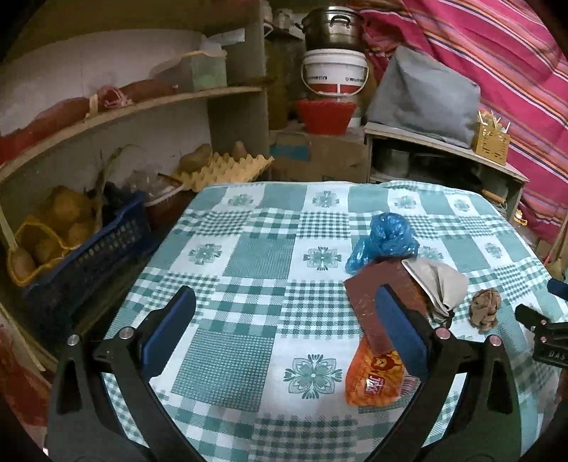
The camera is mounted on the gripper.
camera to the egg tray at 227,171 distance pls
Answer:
66.5 centimeters
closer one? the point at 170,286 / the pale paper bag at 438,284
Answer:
the pale paper bag at 438,284
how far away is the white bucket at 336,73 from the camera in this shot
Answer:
74.0 centimeters
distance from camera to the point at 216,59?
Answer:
45.3 centimeters
